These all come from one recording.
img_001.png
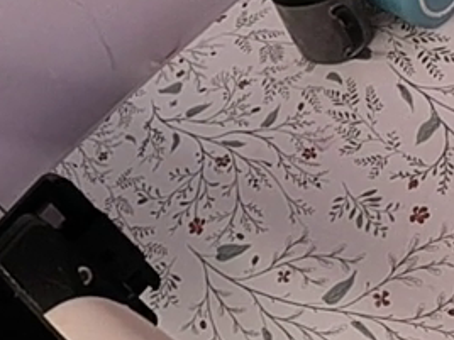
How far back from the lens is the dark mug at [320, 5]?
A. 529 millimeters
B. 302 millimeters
A. 529 millimeters
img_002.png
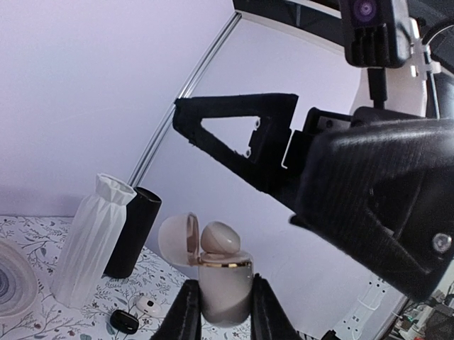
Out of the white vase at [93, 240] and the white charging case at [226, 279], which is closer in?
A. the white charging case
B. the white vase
A. the white charging case
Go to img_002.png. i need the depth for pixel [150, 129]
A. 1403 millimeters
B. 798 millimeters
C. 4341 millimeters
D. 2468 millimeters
B. 798 millimeters
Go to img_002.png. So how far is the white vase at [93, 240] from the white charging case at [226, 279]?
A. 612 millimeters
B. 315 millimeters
B. 315 millimeters
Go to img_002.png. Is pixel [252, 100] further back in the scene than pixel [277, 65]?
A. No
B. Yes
A. No
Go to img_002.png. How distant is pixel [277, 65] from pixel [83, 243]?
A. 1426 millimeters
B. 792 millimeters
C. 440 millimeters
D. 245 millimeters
B. 792 millimeters
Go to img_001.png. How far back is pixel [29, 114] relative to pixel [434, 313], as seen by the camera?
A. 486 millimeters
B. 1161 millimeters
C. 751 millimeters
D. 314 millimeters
D. 314 millimeters
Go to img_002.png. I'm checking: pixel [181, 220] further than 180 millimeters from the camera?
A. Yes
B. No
B. No
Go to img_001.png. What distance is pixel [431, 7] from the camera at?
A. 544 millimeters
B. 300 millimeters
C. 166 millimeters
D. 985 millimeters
A. 544 millimeters
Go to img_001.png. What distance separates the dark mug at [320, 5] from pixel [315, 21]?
22 millimeters
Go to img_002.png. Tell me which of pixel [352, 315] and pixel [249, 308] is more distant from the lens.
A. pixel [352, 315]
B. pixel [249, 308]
A. pixel [352, 315]
